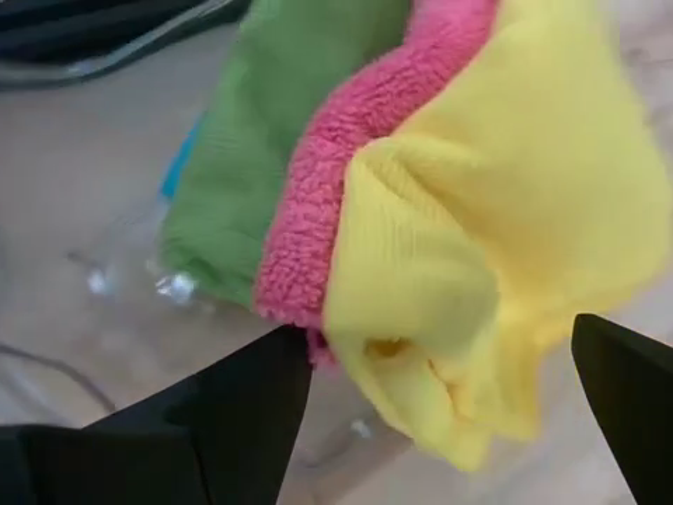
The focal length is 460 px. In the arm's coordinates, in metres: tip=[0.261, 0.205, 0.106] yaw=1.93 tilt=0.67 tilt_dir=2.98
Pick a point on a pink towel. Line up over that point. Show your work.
Pink towel: at (317, 171)
Where the gripper would land: (441, 335)
Offset right in the picture ≈ -0.031 m
Offset up in the picture ≈ 0.036 m
Picture right, in the arm's axes = (cos(yaw), sin(yaw)) = (cos(1.93), sin(1.93)) = (-0.352, 0.936)
Picture up, in the arm's axes = (-sin(yaw), cos(yaw)) = (-0.936, -0.352)
Move = offset right × picture right + offset up × picture up = -0.031 × (-0.352, 0.936) + 0.036 × (-0.936, -0.352) = (-0.023, -0.042) m
Goal = tip + move = (0.261, 0.205) + (-0.023, -0.042) = (0.238, 0.163) m
Distance to move = √((-0.023)² + (-0.042)²) = 0.048 m
Lined up before moving (within 0.02 m)? 0.048 ≥ 0.02, so no
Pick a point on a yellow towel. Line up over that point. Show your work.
Yellow towel: at (509, 211)
Where the gripper would land: (441, 335)
Offset right in the picture ≈ 0.017 m
Offset up in the picture ≈ 0.031 m
Picture right, in the arm's axes = (cos(yaw), sin(yaw)) = (cos(1.93), sin(1.93)) = (-0.352, 0.936)
Picture up, in the arm's axes = (-sin(yaw), cos(yaw)) = (-0.936, -0.352)
Move = offset right × picture right + offset up × picture up = 0.017 × (-0.352, 0.936) + 0.031 × (-0.936, -0.352) = (-0.035, 0.005) m
Goal = tip + move = (0.261, 0.205) + (-0.035, 0.005) = (0.226, 0.210) m
Distance to move = √((-0.035)² + 0.005²) = 0.035 m
Lined up before moving (within 0.02 m)? 0.035 ≥ 0.02, so no
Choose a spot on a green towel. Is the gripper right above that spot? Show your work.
Green towel: at (250, 155)
Where the gripper would land: (441, 335)
Offset right in the picture ≈ -0.046 m
Offset up in the picture ≈ 0.058 m
Picture right, in the arm's axes = (cos(yaw), sin(yaw)) = (cos(1.93), sin(1.93)) = (-0.352, 0.936)
Picture up, in the arm's axes = (-sin(yaw), cos(yaw)) = (-0.936, -0.352)
Move = offset right × picture right + offset up × picture up = -0.046 × (-0.352, 0.936) + 0.058 × (-0.936, -0.352) = (-0.038, -0.063) m
Goal = tip + move = (0.261, 0.205) + (-0.038, -0.063) = (0.223, 0.142) m
Distance to move = √((-0.038)² + (-0.063)²) = 0.074 m
Lined up (within 0.02 m)? 0.074 ≥ 0.02, so no
